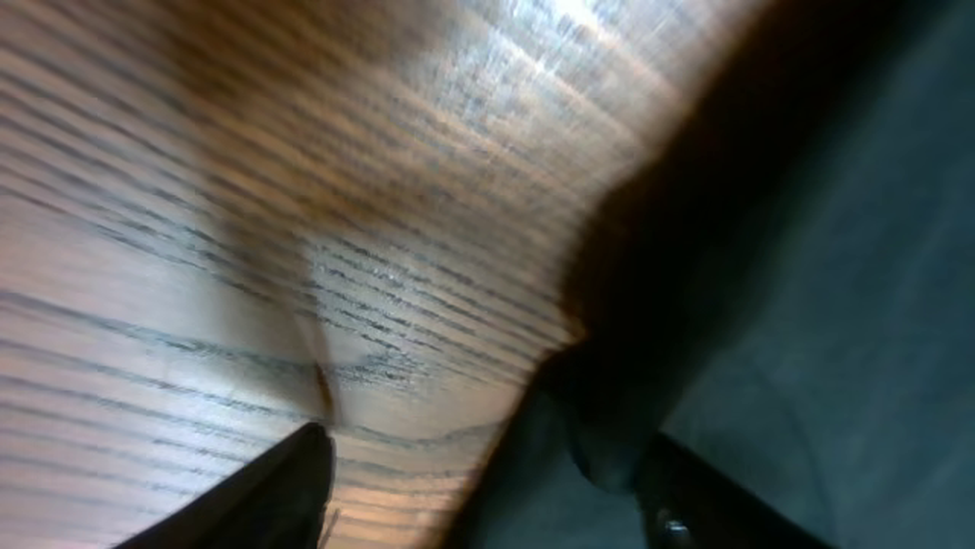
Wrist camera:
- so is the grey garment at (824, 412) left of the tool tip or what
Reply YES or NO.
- NO
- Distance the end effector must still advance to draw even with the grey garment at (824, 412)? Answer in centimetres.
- 2.9 centimetres
